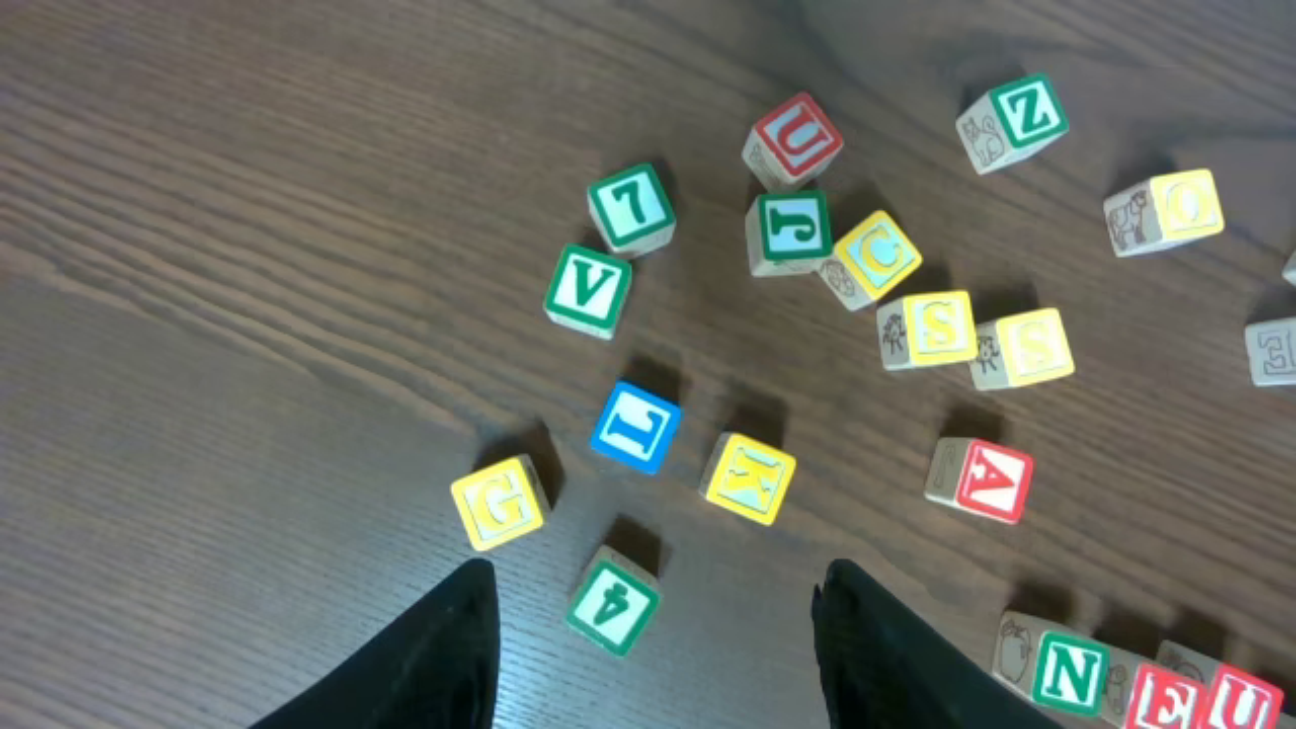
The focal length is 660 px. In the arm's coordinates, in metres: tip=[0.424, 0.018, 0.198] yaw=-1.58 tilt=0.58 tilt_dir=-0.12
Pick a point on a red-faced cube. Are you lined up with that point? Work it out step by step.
Red-faced cube: pixel (1167, 699)
Where the gripper would land: (617, 493)
Offset right in the picture: about 0.229 m
Offset up in the picture: about -0.083 m
Picture right, in the arm's axes = (cos(yaw), sin(yaw)) = (cos(-1.58), sin(-1.58)) = (-0.009, -1.000)
Picture up, in the arm's axes = (-sin(yaw), cos(yaw)) = (1.000, -0.009)
Move = offset right * picture right + offset up * picture up = 0.229 * (-0.009, -1.000) + (-0.083) * (1.000, -0.009) = (-0.085, -0.228) m
Goal = tip + move = (0.424, 0.018) + (-0.085, -0.228) = (0.339, -0.210) m
Distance to move = sqrt((-0.085)^2 + (-0.228)^2) = 0.243 m
Lined up (within 0.02 m)? 0.243 >= 0.02, so no
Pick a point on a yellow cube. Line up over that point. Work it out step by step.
Yellow cube: pixel (501, 503)
Where the gripper would land: (617, 493)
Offset right in the picture: about -0.048 m
Offset up in the picture: about -0.002 m
Picture right, in the arm's axes = (cos(yaw), sin(yaw)) = (cos(-1.58), sin(-1.58)) = (-0.009, -1.000)
Picture up, in the arm's axes = (-sin(yaw), cos(yaw)) = (1.000, -0.009)
Move = offset right * picture right + offset up * picture up = -0.048 * (-0.009, -1.000) + (-0.002) * (1.000, -0.009) = (-0.002, 0.048) m
Goal = tip + move = (0.424, 0.018) + (-0.002, 0.048) = (0.422, 0.066) m
Distance to move = sqrt((-0.002)^2 + 0.048^2) = 0.048 m
Lined up before moving (within 0.02 m)? 0.048 >= 0.02, so no
